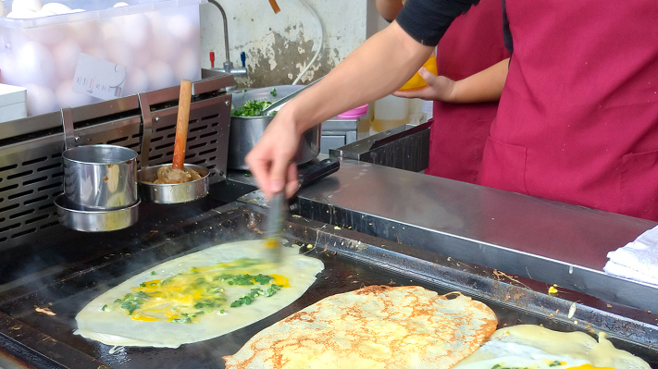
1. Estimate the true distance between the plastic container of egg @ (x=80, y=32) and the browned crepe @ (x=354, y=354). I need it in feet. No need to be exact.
around 2 feet
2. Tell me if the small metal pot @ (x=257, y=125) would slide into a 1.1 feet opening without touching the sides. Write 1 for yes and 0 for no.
1
